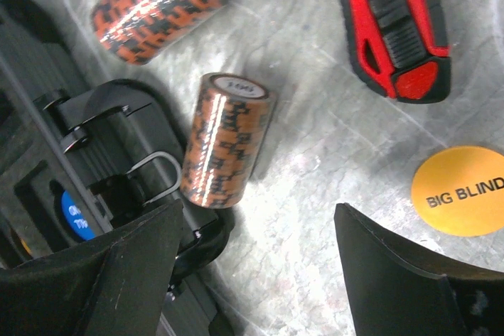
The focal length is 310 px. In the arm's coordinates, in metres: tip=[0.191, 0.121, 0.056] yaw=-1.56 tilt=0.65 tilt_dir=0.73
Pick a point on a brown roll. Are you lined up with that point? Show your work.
Brown roll: pixel (234, 108)
Going straight down, the gripper lands at: (296, 172)
Error right in the picture ~ -0.018 m
Error up in the picture ~ 0.044 m
Picture right, in the arm's axes = (cos(yaw), sin(yaw)) = (cos(-1.56), sin(-1.56)) = (0.011, -1.000)
Picture up, in the arm's axes = (-sin(yaw), cos(yaw)) = (1.000, 0.011)
Move = error right * picture right + error up * picture up = -0.018 * (0.011, -1.000) + 0.044 * (1.000, 0.011) = (0.044, 0.018) m
Target = tip + move = (0.191, 0.121) + (0.044, 0.018) = (0.235, 0.139) m
Distance to move = sqrt(0.044**2 + 0.018**2) = 0.048 m
Lined up (within 0.02 m)? 0.048 >= 0.02, so no
